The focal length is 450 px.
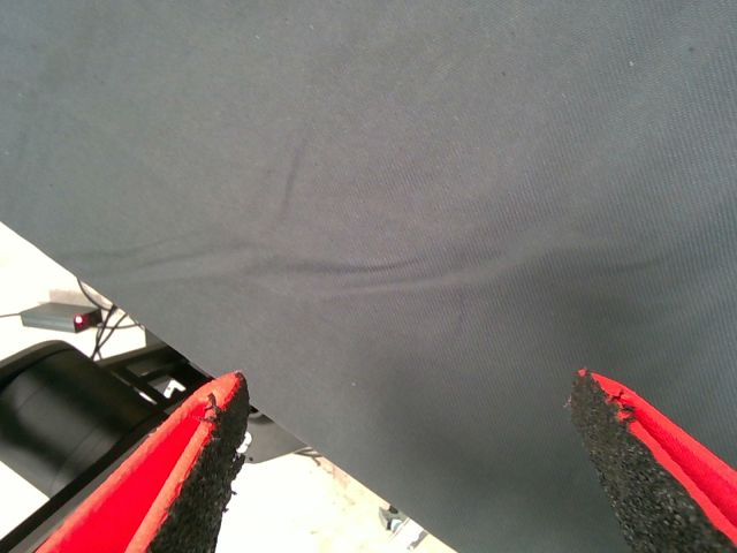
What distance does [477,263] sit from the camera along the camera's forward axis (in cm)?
15.3

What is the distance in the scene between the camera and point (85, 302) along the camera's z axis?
56.76 inches

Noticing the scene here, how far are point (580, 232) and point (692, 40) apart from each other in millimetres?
59

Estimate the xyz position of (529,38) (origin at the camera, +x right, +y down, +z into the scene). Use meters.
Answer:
(0.047, -0.074, 0.132)

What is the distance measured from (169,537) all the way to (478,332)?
0.389 feet

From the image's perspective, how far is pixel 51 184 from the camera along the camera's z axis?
193mm

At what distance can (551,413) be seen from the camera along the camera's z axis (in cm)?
16.0

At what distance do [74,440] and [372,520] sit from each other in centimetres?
113.7

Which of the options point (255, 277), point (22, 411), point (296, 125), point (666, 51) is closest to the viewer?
point (666, 51)

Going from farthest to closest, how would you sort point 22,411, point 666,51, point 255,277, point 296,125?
point 22,411
point 255,277
point 296,125
point 666,51

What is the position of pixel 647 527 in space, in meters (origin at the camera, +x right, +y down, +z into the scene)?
(0.046, 0.040, 0.073)

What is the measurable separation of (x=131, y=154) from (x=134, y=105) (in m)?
0.02

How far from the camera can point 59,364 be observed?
465 mm

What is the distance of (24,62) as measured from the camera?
7.10 inches

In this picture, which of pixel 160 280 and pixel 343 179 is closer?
pixel 343 179

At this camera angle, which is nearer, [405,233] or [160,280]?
[405,233]

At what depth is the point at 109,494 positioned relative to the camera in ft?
0.20

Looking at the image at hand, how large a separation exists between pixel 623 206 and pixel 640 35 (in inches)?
1.90

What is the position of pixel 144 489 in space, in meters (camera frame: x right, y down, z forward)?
(-0.033, 0.030, 0.064)

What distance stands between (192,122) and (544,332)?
150mm

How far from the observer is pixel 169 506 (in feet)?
0.21

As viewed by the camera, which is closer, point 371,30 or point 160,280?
point 371,30

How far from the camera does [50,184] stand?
193 mm
